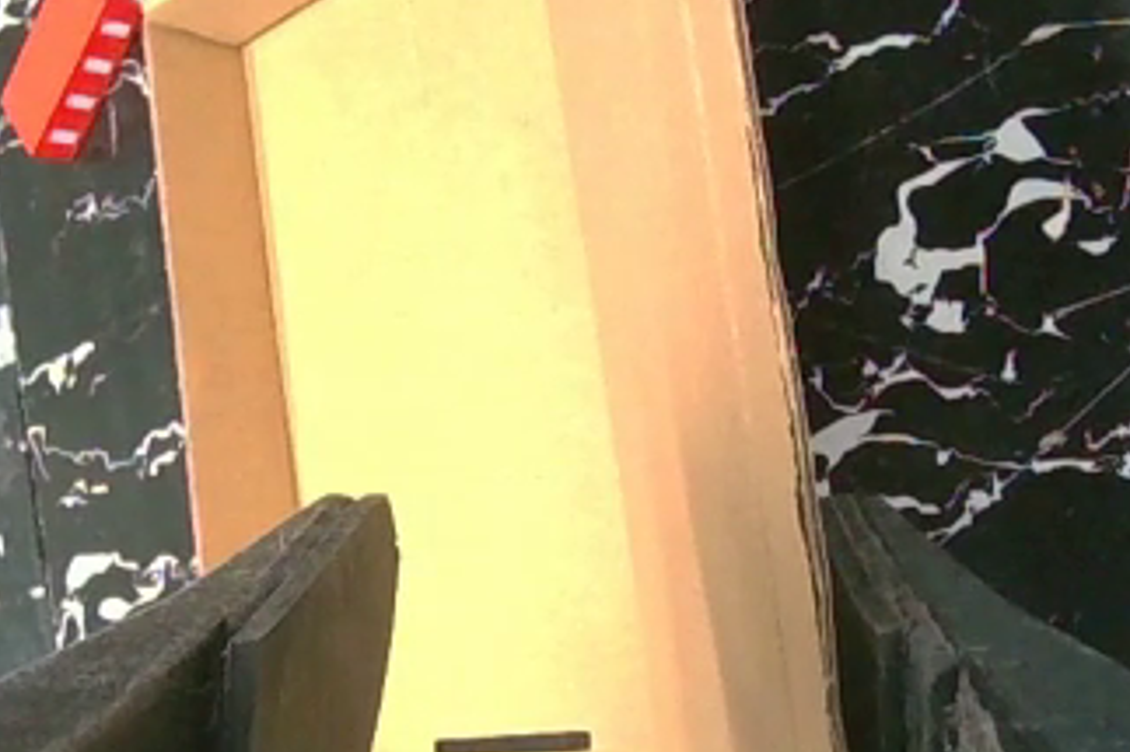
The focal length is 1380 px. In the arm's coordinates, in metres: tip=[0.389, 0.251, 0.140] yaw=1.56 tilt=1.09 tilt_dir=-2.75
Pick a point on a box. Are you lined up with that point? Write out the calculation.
Box: at (477, 299)
Going straight down, the gripper lands at: (1010, 500)
Gap right in the picture ≈ -0.128 m
Gap up in the picture ≈ 0.046 m
Picture right, in the arm's axes = (cos(yaw), sin(yaw)) = (cos(1.56), sin(1.56)) = (0.011, 1.000)
Picture up, in the arm's axes = (-sin(yaw), cos(yaw)) = (-1.000, 0.011)
Move = gap right · picture right + gap up · picture up = -0.128 · (0.011, 1.000) + 0.046 · (-1.000, 0.011) = (-0.047, -0.127) m
New position = tip + move = (0.389, 0.251) + (-0.047, -0.127) = (0.342, 0.124) m
Length of the move = √((-0.047)² + (-0.127)²) = 0.135 m
Lined up (within 0.02 m)? 0.135 ≥ 0.02, so no
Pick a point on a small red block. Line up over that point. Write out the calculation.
Small red block: at (82, 36)
Going straight down, the gripper lands at: (1010, 500)
Gap right in the picture ≈ -0.277 m
Gap up in the picture ≈ 0.134 m
Picture right, in the arm's axes = (cos(yaw), sin(yaw)) = (cos(1.56), sin(1.56)) = (0.011, 1.000)
Picture up, in the arm's axes = (-sin(yaw), cos(yaw)) = (-1.000, 0.011)
Move = gap right · picture right + gap up · picture up = -0.277 · (0.011, 1.000) + 0.134 · (-1.000, 0.011) = (-0.137, -0.276) m
New position = tip + move = (0.389, 0.251) + (-0.137, -0.276) = (0.252, -0.025) m
Length of the move = √((-0.137)² + (-0.276)²) = 0.308 m
Lined up before moving (within 0.02 m)? 0.308 ≥ 0.02, so no
